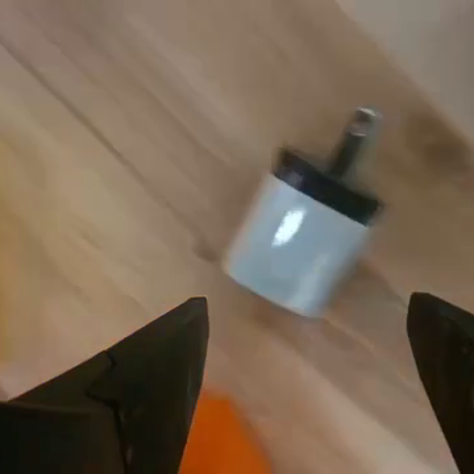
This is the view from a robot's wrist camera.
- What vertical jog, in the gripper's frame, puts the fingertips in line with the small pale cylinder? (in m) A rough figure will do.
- To line the gripper up with the small pale cylinder in its own frame, it must move 0.02 m up.
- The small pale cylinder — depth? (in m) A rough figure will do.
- The camera is separated from the small pale cylinder by 0.10 m.
